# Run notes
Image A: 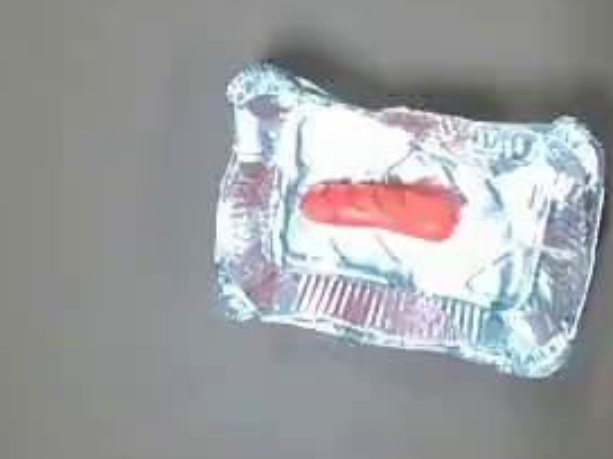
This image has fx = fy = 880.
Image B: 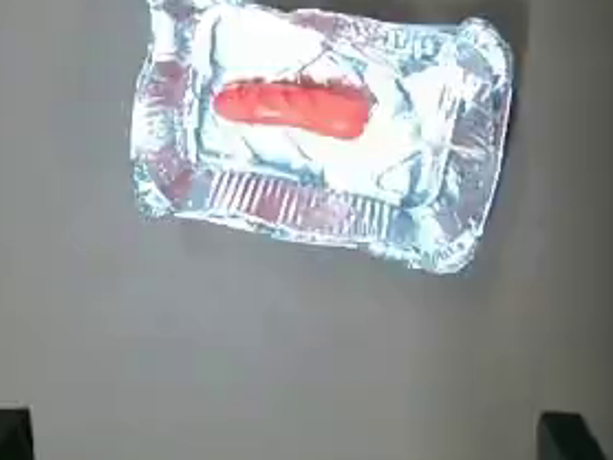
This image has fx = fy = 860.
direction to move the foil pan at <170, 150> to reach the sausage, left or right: right
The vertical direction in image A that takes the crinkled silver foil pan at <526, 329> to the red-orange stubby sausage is up.
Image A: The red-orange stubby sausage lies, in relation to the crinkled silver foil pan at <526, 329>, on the left side of it in the image.
